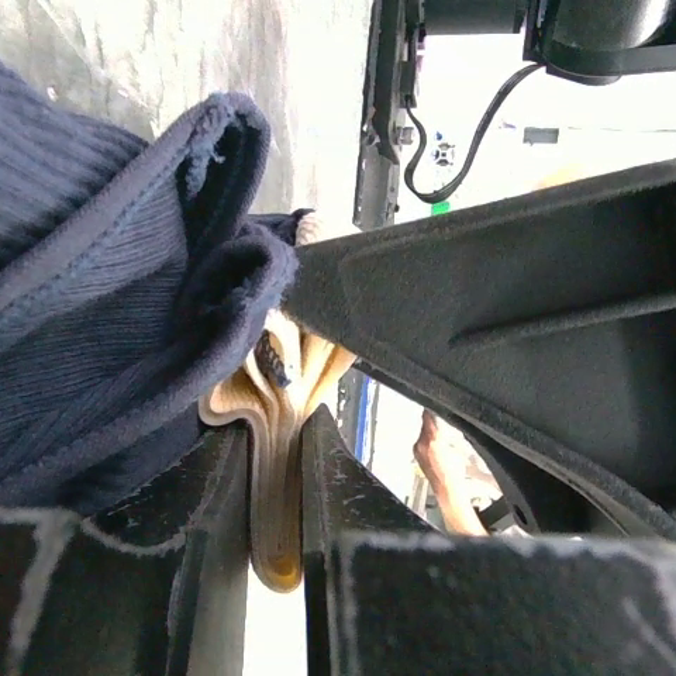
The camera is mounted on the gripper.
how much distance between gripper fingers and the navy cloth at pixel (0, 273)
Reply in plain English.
Measured at the fingertips, my distance to the navy cloth at pixel (0, 273) is 0.088m.

